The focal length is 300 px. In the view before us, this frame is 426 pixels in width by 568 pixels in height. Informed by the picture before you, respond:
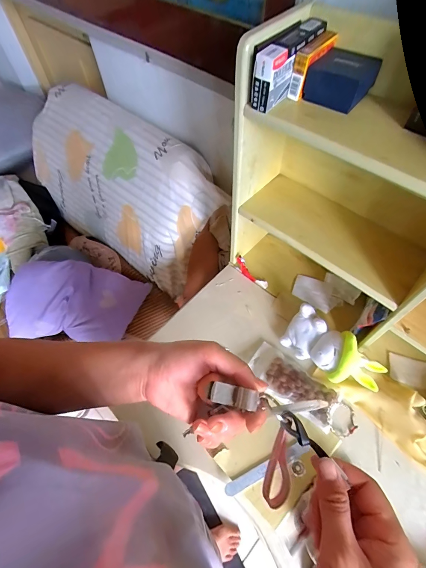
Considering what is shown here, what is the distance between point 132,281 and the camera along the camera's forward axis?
1087 millimetres

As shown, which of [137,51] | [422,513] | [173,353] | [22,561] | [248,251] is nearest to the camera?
[22,561]

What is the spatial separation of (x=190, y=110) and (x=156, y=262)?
21.88 inches

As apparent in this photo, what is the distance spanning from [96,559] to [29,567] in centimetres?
3.5

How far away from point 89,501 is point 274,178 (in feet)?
2.16

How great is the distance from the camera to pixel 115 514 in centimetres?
19.6

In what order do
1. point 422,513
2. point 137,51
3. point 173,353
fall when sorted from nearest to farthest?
point 173,353 < point 422,513 < point 137,51

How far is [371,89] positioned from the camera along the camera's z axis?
0.45 meters

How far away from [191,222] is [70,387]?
77.2 cm

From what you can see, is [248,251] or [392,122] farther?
[248,251]

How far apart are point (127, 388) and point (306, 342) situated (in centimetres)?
44.4

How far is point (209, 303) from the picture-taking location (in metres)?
0.75

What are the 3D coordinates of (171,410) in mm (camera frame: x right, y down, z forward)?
(-40, 121, 286)

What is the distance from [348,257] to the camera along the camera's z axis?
1.986ft

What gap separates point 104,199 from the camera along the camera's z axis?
1.06 meters

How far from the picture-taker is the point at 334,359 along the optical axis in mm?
592

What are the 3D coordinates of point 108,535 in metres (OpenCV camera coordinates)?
(-0.063, 0.151, 0.179)

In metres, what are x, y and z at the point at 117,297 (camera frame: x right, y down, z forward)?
(-0.340, 0.048, 1.065)

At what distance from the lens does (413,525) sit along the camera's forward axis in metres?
0.51

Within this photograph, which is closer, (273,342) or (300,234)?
(300,234)

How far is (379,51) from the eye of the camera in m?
0.42

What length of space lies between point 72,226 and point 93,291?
1.546 feet

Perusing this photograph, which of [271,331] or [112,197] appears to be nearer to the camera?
[271,331]
